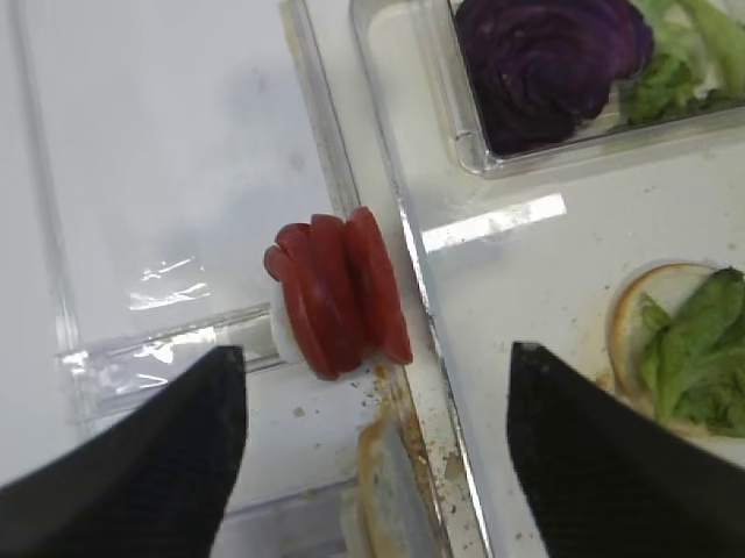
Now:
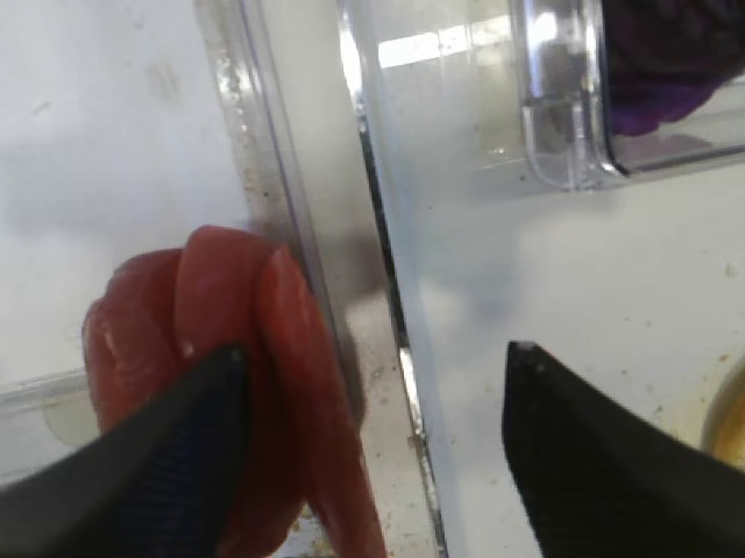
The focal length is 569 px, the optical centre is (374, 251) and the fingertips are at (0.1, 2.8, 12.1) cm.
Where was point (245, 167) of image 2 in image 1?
[333, 198]
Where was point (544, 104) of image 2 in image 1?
[463, 137]
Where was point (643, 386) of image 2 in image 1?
[560, 307]
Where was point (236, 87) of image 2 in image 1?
[329, 159]
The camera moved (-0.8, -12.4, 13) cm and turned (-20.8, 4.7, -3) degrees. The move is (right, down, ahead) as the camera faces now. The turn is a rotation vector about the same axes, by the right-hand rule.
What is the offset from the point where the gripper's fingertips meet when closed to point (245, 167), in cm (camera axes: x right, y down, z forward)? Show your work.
Same point in image 1: (333, 198)
Lens distortion: small
With the camera's turn undone = (333, 198) rotated by (20.8, -4.7, 3) degrees = (287, -34)
Parallax in y = -34 - 167 = -201 px
Pixels from centre = -34 - 251 = -285 px
Depth = (focal length * move down - pixels from centre * move ahead) / parallax = (569 * (-12.4) - (-285) * 13) / (-201) = (-7055.6 - (-3705)) / (-201) = -3350.6 / (-201) = 16.7 cm
Right of the camera = (x - centre x) * depth / focal length = (245 - 374) * 16.7 / 569 = -3.8 cm
Down from the camera = (y - centre y) * depth / focal length = (167 - 251) * 16.7 / 569 = -2.5 cm
Offset = (right, down, depth) - fingertips = (-3.8, -2.5, 16.7) - (0.1, 2.8, 12.1) = (-3.9, -5.3, 4.6) cm
Between the fingers? no
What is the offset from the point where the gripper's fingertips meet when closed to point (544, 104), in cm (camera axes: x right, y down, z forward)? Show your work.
Same point in image 1: (463, 137)
Lens distortion: small
With the camera's turn undone = (463, 137) rotated by (20.8, -4.7, 3) degrees = (438, -99)
Parallax in y = -99 - 104 = -203 px
Pixels from centre = -99 - 251 = -350 px
Depth = (focal length * move down - pixels from centre * move ahead) / parallax = (569 * (-12.4) - (-350) * 13) / (-203) = (-7055.6 - (-4550)) / (-203) = -2505.6 / (-203) = 12.3 cm
Right of the camera = (x - centre x) * depth / focal length = (544 - 374) * 12.3 / 569 = 3.7 cm
Down from the camera = (y - centre y) * depth / focal length = (104 - 251) * 12.3 / 569 = -3.2 cm
Offset = (right, down, depth) - fingertips = (3.7, -3.2, 12.3) - (0.1, 2.8, 12.1) = (3.6, -6.0, 0.2) cm
Between the fingers? no
